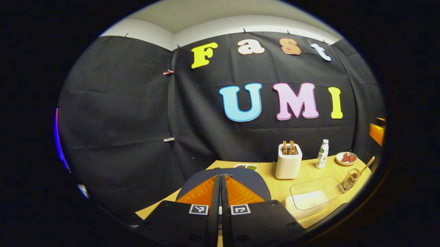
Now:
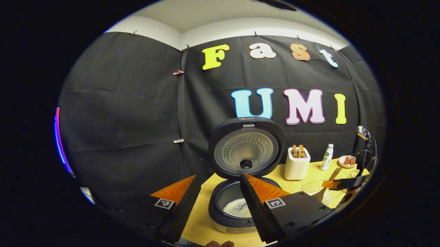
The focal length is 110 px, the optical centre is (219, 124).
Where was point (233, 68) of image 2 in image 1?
[221, 65]
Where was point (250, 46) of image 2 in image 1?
[238, 43]
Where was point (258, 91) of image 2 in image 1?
[246, 87]
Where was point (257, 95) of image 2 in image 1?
[246, 91]
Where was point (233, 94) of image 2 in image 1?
[221, 90]
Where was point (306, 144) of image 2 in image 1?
[298, 140]
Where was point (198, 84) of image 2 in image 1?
[188, 82]
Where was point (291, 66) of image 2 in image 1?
[280, 60]
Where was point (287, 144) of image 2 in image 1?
[278, 141]
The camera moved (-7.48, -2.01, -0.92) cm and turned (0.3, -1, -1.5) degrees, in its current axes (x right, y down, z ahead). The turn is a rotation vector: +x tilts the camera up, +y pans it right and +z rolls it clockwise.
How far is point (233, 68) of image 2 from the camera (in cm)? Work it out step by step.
Same point in image 1: (221, 65)
Lens distortion: too large to triangulate
Depth ≈ 82.0 cm
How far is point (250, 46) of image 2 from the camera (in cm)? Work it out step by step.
Same point in image 1: (238, 43)
Lens distortion: too large to triangulate
Depth ≈ 73.9 cm
